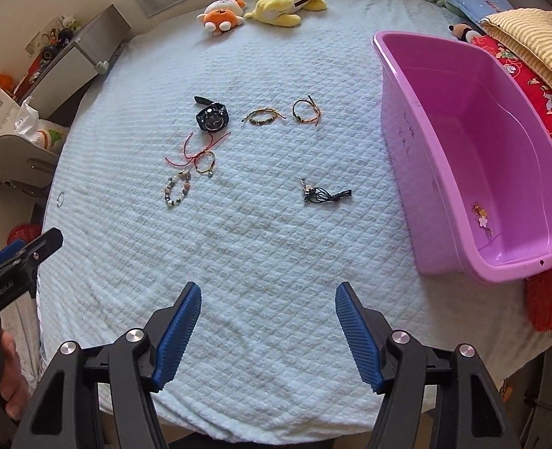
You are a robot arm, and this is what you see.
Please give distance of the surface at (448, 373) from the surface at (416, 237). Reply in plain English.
The segment joining the surface at (448, 373) and the surface at (416, 237) has a length of 28.9 centimeters.
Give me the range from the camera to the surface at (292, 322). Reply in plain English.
The surface at (292, 322) is at a depth of 34.1 centimeters.
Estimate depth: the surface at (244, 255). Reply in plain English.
The surface at (244, 255) lies at roughly 38.6 centimeters from the camera.
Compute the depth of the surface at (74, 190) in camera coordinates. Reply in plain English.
The range from the camera to the surface at (74, 190) is 54.3 centimeters.
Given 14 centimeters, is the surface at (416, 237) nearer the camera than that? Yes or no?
no
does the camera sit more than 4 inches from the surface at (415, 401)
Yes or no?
no
